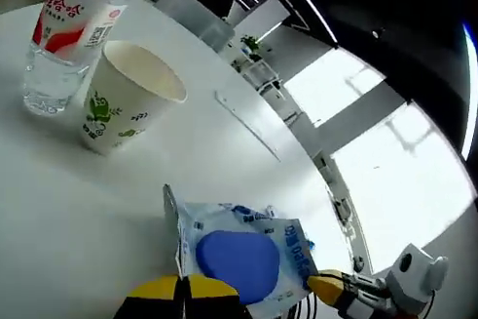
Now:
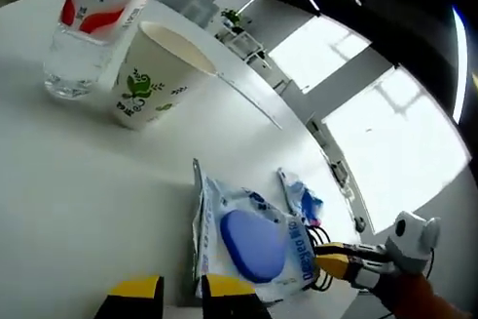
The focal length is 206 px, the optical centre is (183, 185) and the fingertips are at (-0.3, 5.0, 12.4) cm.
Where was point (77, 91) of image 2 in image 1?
[53, 108]
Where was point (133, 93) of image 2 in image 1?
[95, 116]
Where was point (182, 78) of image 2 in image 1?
[141, 104]
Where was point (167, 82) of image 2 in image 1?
[125, 107]
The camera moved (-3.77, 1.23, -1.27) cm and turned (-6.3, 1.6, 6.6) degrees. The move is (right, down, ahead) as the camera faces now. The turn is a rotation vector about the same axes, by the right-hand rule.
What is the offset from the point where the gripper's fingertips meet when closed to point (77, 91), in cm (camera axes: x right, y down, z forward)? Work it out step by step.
In image 1: (53, 108)
Lens distortion: too large to triangulate
Depth by eye ≈ 14.2 cm
Right of the camera ≈ -8.8 cm
Down from the camera ≈ -7.9 cm
From the fingertips = (right, down, depth) - fingertips = (-8.8, -7.9, 14.2) - (-0.3, 5.0, 12.4) = (-8.5, -12.9, 1.8) cm
Is that point where the fingertips would close? no
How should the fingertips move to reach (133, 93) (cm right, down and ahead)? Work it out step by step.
In image 1: (95, 116)
Lens distortion: too large to triangulate
Depth by eye ≈ 14.2 cm
Right of the camera ≈ -3.7 cm
Down from the camera ≈ -7.0 cm
From the fingertips = (right, down, depth) - fingertips = (-3.7, -7.0, 14.2) - (-0.3, 5.0, 12.4) = (-3.4, -12.0, 1.8) cm
Is that point where the fingertips would close? no
